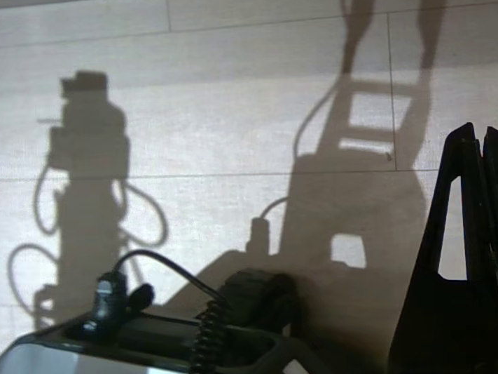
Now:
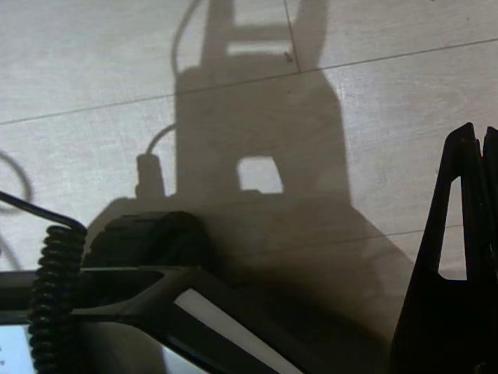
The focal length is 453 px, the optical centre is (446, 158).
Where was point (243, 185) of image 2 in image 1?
[333, 257]
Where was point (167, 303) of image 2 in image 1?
[278, 371]
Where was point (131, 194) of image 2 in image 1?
[242, 248]
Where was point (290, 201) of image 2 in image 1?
[370, 276]
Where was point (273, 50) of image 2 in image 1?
[377, 149]
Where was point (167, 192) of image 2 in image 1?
[271, 252]
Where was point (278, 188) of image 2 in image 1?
[362, 264]
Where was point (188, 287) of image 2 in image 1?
[293, 358]
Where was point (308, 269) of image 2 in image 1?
[376, 337]
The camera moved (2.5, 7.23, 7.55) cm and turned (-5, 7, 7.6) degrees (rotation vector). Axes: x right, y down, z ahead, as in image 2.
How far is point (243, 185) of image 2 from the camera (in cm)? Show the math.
Match in image 1: (333, 257)
Lens distortion: small
Without the rotation = (333, 257) rotated by (5, -7, -7.6) degrees = (287, 237)
Shift in y = 237 - 185 = 52 px
Pixels from centre = 237 - 158 = 79 px
Depth = (focal length × move down - pixels from centre × move ahead) / shift = (453 × 7.23 - 79 × 7.55) / 52 = (3275.19 - 596.45) / 52 = 2678.74 / 52 = 51.5 cm
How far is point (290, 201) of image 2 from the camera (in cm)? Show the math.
Match in image 1: (370, 276)
Lens distortion: small
Without the rotation = (370, 276) rotated by (5, -7, -7.6) degrees = (328, 250)
Shift in y = 250 - 201 = 49 px
Pixels from centre = 250 - 158 = 92 px
Depth = (focal length × move down - pixels from centre × move ahead) / shift = (453 × 7.23 - 92 × 7.55) / 49 = (3275.19 - 694.6) / 49 = 2580.59 / 49 = 52.7 cm
